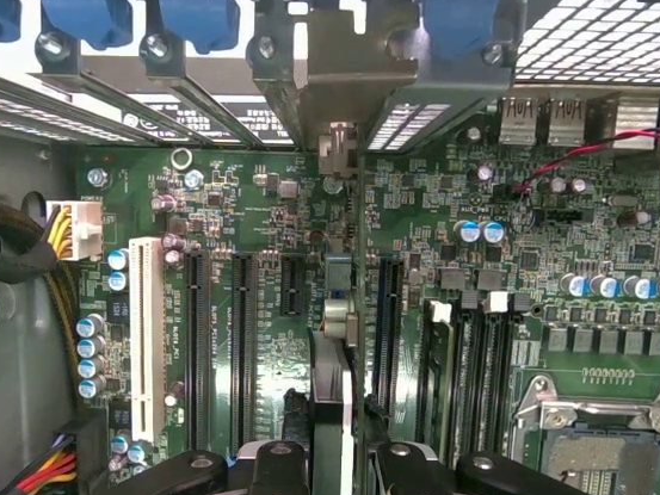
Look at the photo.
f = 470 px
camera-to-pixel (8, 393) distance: 6.6 inches
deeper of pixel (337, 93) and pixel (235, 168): pixel (235, 168)
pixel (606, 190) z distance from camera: 7.7 inches
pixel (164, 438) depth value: 8.1 inches
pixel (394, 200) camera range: 7.8 inches
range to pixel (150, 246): 7.4 inches
